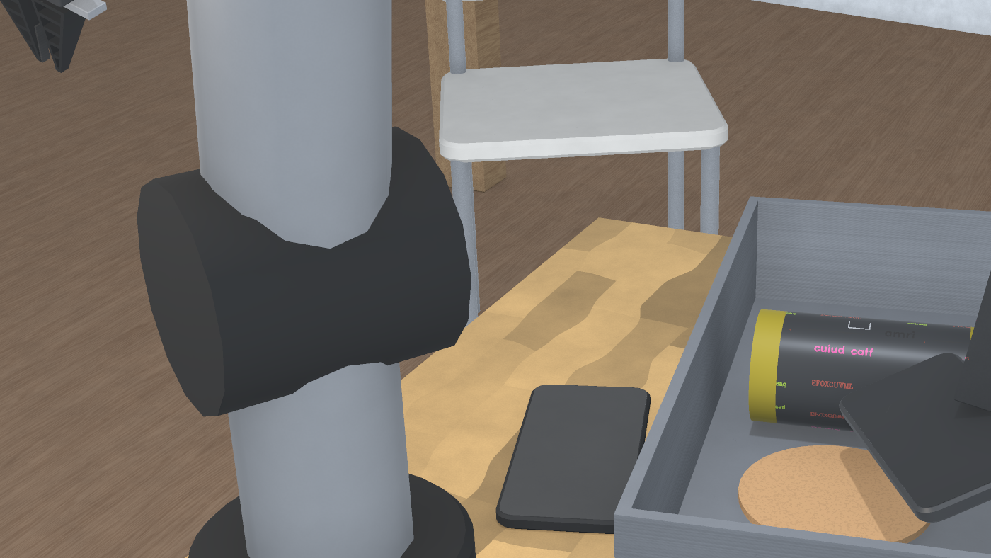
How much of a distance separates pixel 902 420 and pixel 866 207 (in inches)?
9.97

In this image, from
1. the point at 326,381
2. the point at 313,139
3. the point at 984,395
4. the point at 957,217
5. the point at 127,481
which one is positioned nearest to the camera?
the point at 313,139

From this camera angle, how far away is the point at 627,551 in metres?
0.651

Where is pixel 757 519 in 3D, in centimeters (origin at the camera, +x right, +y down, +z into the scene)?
(13.5, 12.4, 75.7)

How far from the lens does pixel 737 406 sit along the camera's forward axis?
0.874 metres

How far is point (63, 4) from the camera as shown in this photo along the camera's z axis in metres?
0.916

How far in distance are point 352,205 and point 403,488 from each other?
0.505ft

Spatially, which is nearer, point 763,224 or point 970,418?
point 970,418

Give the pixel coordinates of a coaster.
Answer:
(827,494)

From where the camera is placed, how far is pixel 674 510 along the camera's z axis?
0.759 meters

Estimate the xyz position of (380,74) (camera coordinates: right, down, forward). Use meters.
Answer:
(-0.046, -0.082, 0.588)

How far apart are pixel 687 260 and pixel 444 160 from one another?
227.4 cm

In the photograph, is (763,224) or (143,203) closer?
(143,203)

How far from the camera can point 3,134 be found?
3899mm

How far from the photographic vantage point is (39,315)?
281.6 centimetres

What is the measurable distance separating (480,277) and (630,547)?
223.5 centimetres

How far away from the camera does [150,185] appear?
62.4 cm

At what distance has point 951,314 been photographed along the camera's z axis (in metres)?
0.975
